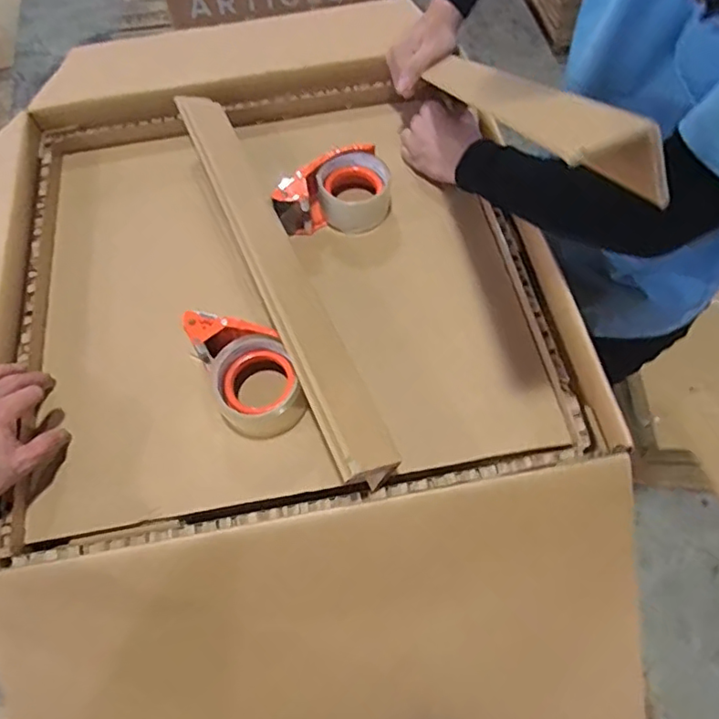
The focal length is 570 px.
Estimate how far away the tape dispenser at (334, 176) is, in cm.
69.4
